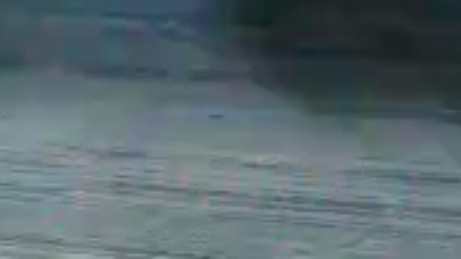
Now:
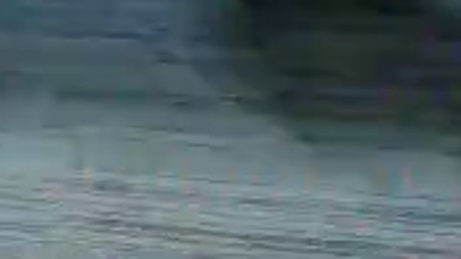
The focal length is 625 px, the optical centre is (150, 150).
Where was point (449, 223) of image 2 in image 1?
[445, 185]
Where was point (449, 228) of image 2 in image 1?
[445, 189]
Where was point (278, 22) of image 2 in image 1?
[282, 2]
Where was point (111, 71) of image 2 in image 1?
[123, 48]
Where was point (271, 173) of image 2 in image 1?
[276, 140]
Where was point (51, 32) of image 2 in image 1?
[64, 13]
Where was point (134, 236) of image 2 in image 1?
[149, 197]
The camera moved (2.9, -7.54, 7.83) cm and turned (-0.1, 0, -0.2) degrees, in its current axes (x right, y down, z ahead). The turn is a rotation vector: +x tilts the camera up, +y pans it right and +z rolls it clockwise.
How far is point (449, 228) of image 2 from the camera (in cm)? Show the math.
In image 1: (445, 189)
Lens distortion: small
Without the rotation = (445, 189) rotated by (0.1, 0, 0.2) degrees = (445, 189)
Parallax in y = 189 − 228 = -39 px
Pixels from centre = 189 − 150 = 39 px
Depth = (focal length × move down − pixels from centre × move ahead) ÷ parallax = (625 × (-7.54) − 39 × 7.83) ÷ (-39) = (-4712.5 − 305.37) ÷ (-39) = -5017.87 ÷ (-39) = 128.7 cm
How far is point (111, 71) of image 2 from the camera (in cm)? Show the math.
In image 1: (123, 48)
Lens distortion: small
Without the rotation = (123, 48) rotated by (0.1, 0, 0.2) degrees = (123, 47)
Parallax in y = 47 − 71 = -24 px
Pixels from centre = 47 − 150 = -103 px
Depth = (focal length × move down − pixels from centre × move ahead) ÷ parallax = (625 × (-7.54) − (-103) × 7.83) ÷ (-24) = (-4712.5 − (-806.49)) ÷ (-24) = -3906.01 ÷ (-24) = 162.8 cm
